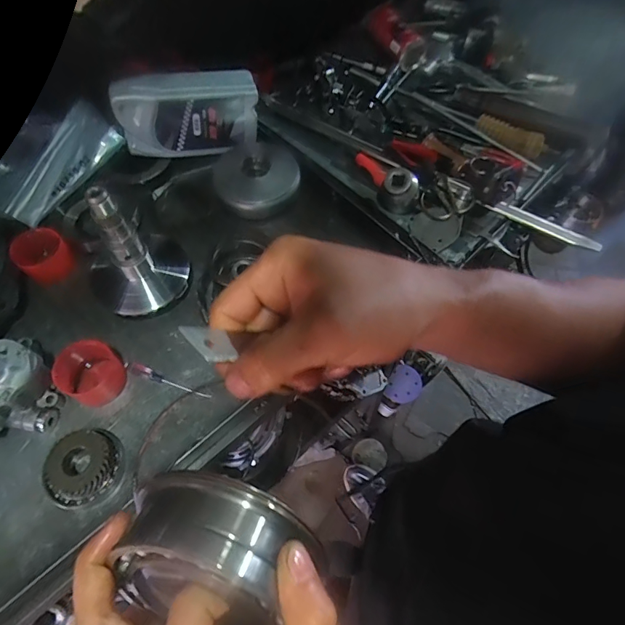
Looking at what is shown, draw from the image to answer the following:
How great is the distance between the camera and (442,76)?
86.1cm

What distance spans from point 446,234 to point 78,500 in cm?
61.2

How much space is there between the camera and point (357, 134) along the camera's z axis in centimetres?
81.3

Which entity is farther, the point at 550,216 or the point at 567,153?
the point at 550,216

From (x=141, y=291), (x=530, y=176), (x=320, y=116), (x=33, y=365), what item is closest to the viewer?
(x=33, y=365)

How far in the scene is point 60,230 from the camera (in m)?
0.638

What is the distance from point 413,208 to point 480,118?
235mm

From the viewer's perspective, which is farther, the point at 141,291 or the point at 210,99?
the point at 210,99

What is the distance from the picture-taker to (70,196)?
635 millimetres

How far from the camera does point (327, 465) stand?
4.185ft

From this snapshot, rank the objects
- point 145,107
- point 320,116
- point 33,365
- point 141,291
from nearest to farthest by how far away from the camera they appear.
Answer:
point 33,365, point 141,291, point 145,107, point 320,116

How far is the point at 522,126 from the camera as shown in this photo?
782mm

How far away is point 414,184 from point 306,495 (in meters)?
0.930

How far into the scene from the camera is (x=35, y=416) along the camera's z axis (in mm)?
494

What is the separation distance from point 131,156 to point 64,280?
0.806ft

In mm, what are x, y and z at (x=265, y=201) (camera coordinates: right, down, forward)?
(-70, -165, 642)

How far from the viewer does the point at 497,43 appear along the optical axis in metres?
0.872

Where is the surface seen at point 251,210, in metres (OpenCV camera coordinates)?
(-0.090, -0.152, 0.643)

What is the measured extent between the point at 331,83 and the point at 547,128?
41.1 cm

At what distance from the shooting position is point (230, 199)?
65.5 cm

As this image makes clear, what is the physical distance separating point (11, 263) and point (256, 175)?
14.16 inches

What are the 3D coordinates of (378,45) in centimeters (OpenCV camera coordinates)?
(14.8, -59.5, 96.0)

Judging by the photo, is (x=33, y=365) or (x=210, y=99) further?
(x=210, y=99)
